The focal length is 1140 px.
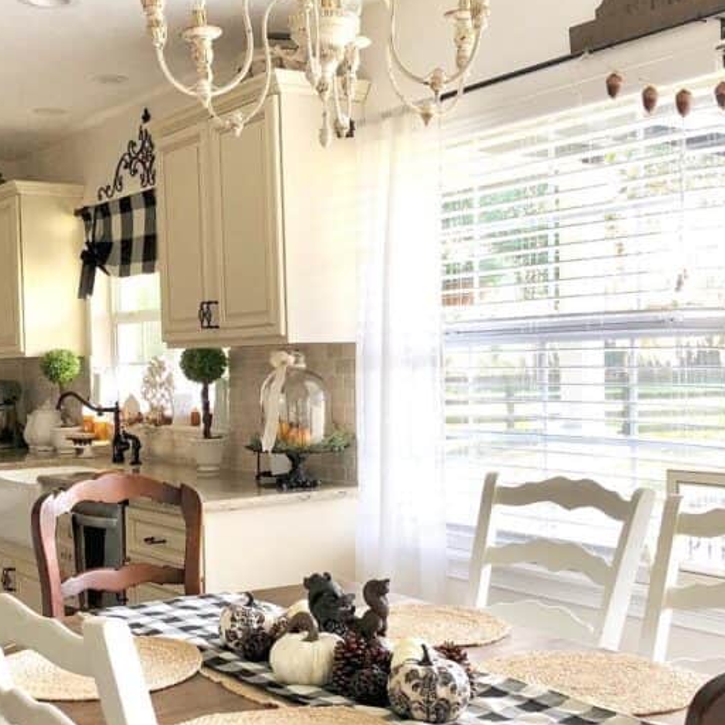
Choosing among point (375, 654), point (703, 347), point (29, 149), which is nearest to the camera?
point (375, 654)

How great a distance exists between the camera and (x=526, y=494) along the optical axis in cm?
253

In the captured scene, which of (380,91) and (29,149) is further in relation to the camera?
(29,149)

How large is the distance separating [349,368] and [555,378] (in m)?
0.91

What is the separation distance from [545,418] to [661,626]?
43.7 inches

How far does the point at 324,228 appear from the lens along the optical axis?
3.74 meters

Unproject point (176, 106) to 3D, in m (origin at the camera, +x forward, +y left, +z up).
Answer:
(4.84, 0.79, 1.08)

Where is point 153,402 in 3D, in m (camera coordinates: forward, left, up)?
(5.10, 0.94, -0.18)

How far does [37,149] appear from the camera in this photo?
20.1 feet

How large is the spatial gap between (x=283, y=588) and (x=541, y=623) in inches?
23.0

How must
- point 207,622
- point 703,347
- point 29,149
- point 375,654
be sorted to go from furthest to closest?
point 29,149 > point 703,347 > point 207,622 > point 375,654

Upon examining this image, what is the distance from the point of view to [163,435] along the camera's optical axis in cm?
501

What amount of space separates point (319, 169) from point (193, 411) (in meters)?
1.52

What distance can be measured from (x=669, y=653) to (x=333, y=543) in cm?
128

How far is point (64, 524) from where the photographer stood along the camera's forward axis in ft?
14.4

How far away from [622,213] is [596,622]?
45.9 inches

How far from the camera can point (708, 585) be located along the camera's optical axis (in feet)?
7.10

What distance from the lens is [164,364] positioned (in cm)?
506

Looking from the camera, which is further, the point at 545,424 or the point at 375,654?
the point at 545,424

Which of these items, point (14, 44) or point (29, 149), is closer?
point (14, 44)

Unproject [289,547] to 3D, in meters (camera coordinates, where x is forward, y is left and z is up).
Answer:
(3.69, 0.24, -0.60)

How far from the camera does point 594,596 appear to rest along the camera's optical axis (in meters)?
3.08

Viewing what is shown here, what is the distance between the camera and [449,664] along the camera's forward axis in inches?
65.0
